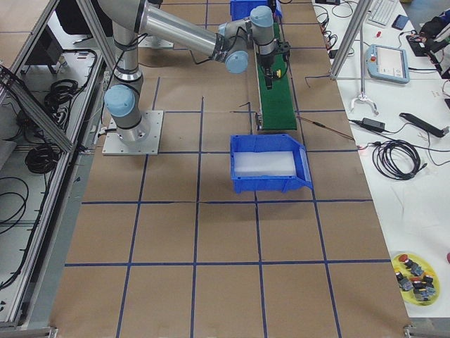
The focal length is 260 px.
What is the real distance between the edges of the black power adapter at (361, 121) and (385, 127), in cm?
11.9
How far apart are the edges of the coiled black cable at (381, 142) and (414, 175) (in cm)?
20.8
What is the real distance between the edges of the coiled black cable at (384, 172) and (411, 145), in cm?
21.2
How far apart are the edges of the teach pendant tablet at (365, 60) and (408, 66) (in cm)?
24.3
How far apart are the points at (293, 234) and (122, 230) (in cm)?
65.9
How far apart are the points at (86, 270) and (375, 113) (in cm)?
151.9
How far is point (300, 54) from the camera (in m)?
1.505
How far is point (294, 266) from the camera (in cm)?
93.6
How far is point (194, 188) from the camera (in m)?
1.088
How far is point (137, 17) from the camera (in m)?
0.724
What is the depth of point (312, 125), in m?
1.249
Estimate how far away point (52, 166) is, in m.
1.877
